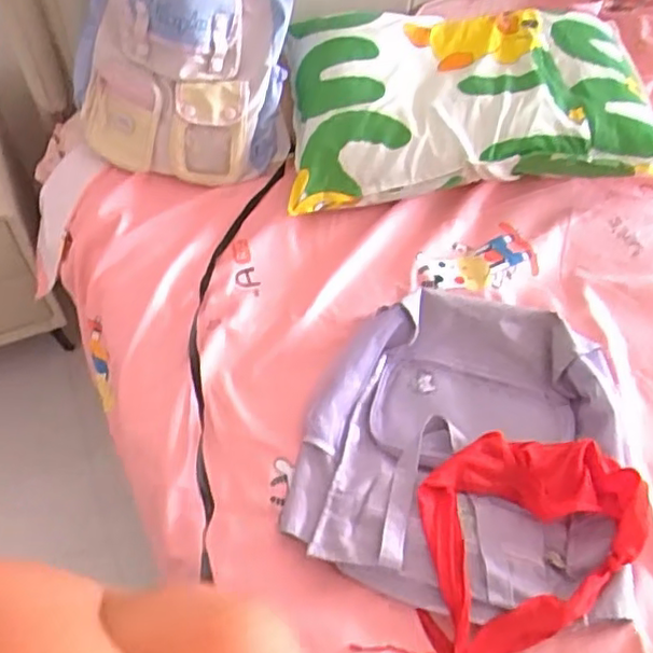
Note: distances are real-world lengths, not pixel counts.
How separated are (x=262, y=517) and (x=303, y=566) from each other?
2.95 inches

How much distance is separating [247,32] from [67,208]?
0.387 meters

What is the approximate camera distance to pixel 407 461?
2.617 ft

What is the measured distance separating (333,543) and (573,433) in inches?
11.81

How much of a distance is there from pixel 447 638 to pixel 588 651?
0.135 m

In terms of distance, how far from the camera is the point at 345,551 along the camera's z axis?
2.422 ft

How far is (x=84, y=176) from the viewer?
1.064m

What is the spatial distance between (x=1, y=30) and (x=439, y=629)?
3.652ft

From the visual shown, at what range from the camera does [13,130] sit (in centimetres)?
125.2

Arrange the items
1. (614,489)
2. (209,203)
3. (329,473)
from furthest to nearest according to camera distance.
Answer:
(209,203)
(329,473)
(614,489)

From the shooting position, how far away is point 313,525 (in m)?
0.766

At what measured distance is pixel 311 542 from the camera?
755 mm

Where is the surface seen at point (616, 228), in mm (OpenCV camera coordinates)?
(377, -127, 916)

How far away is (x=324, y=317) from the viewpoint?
0.917 meters

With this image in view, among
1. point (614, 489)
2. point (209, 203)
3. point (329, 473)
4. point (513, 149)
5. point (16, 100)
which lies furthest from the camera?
point (16, 100)

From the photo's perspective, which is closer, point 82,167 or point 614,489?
point 614,489

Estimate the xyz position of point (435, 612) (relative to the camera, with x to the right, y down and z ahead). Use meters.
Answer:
(0.109, 0.285, 0.716)

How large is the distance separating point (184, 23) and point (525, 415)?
0.653m

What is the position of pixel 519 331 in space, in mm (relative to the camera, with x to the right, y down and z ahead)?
(230, 6, 842)

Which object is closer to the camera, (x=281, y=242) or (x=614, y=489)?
(x=614, y=489)

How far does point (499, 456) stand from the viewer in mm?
764

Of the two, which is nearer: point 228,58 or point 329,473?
point 329,473

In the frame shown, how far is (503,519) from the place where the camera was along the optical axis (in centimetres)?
74.6
